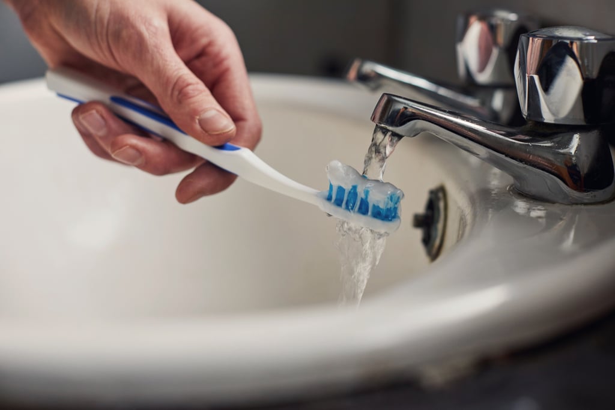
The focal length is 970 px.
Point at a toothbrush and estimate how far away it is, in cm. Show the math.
Location: (242, 158)
Edge pixels: (45, 77), (397, 218)
Apparent size = √((397 - 45)² + (218 - 77)²) = 379 px
Real size ≈ 18.0 cm
Distance = focal length · real size / apparent size = 970 · 18.0 / 379 = 46.1 cm
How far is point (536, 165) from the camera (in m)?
0.41
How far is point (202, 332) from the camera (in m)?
0.33
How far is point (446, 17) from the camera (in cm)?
66.3
